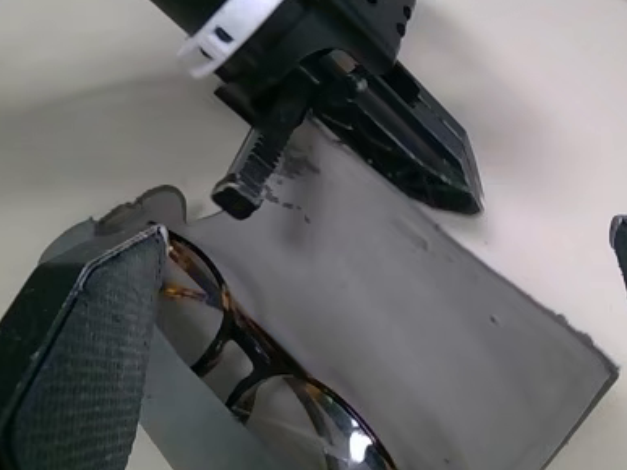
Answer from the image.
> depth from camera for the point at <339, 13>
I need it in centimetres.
It's 19.8cm away.
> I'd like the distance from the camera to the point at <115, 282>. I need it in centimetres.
The depth is 8.2cm.
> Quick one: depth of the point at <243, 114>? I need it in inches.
Somewhere near 8.9in.
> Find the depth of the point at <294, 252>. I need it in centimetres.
The depth is 23.4cm.
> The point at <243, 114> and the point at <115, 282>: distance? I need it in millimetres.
Around 154mm.
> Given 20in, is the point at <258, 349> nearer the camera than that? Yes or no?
yes
